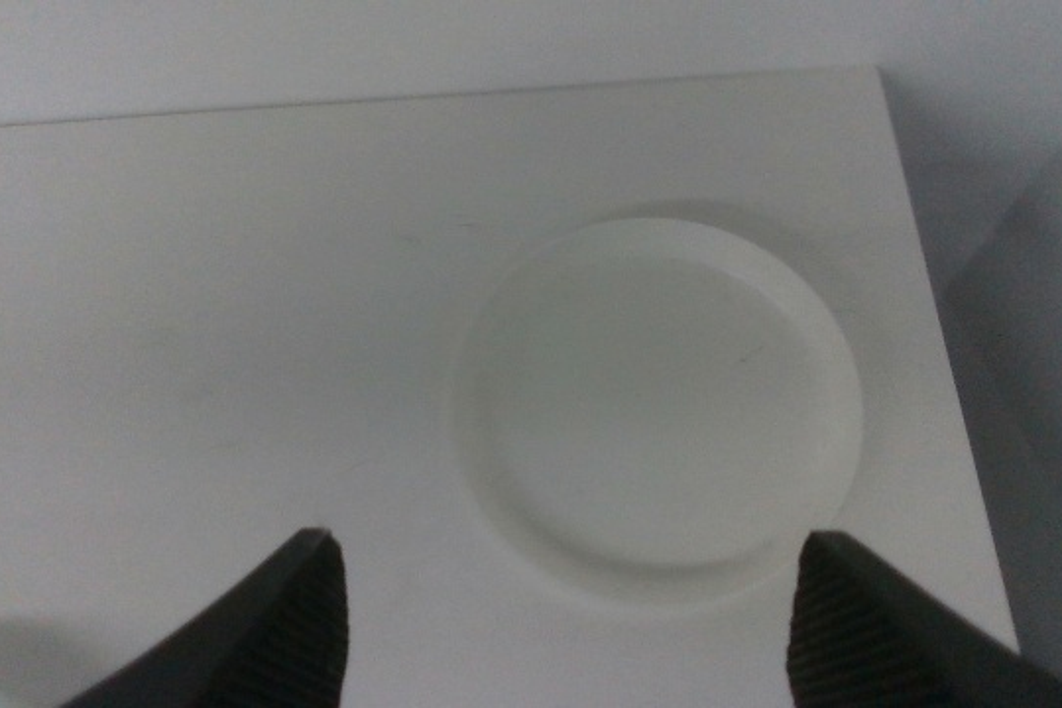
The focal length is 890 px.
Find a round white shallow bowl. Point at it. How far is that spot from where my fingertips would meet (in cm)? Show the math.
Where the fingertips would meet: pixel (566, 598), depth ~ 11.9 cm
Round white shallow bowl: pixel (657, 396), depth ~ 41.1 cm
Ahead = object depth - fingertip depth = 41.1 - 11.9 = 29.2 cm
Right of the fingertips ~ 6.0 cm
Down from the fingertips ~ -1.5 cm
Total distance = sqrt(ahead**2 + right**2 + down**2) = sqrt(29.2**2 + 6.0**2 + (-1.5)**2) = 29.8 cm
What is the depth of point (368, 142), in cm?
48.7
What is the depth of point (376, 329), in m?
0.439
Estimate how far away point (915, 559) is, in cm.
37.4
